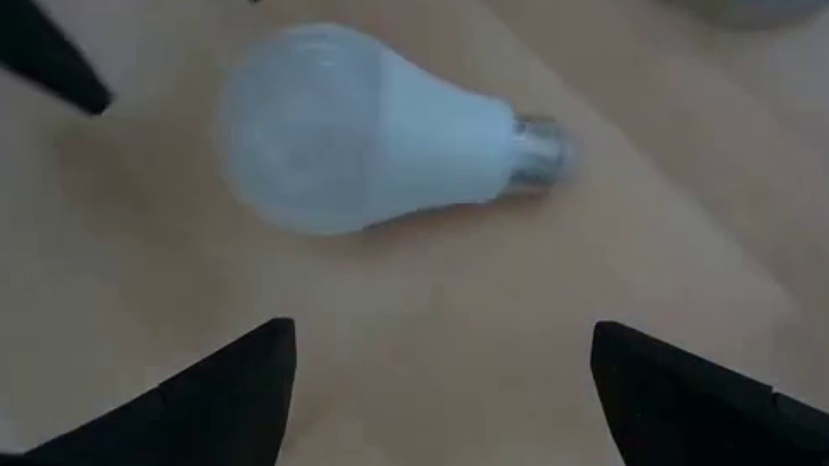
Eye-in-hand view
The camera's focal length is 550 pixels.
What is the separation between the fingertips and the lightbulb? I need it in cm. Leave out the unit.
5.8
